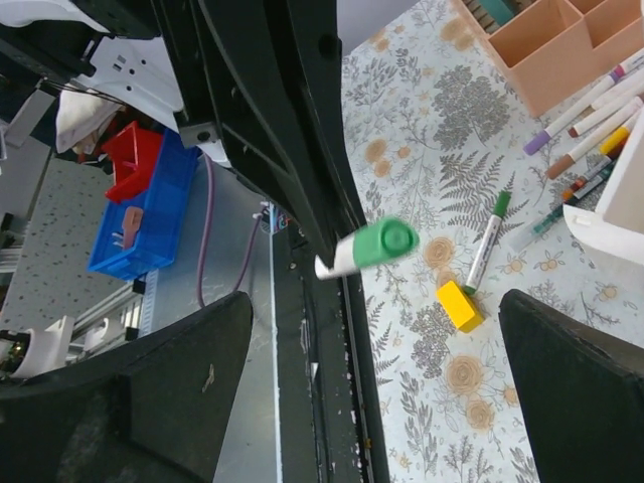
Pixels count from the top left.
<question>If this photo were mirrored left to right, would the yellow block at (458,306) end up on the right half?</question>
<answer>no</answer>
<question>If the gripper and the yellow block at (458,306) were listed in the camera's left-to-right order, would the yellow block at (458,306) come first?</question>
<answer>no</answer>
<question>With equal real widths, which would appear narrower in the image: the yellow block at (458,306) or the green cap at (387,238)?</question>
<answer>the yellow block</answer>
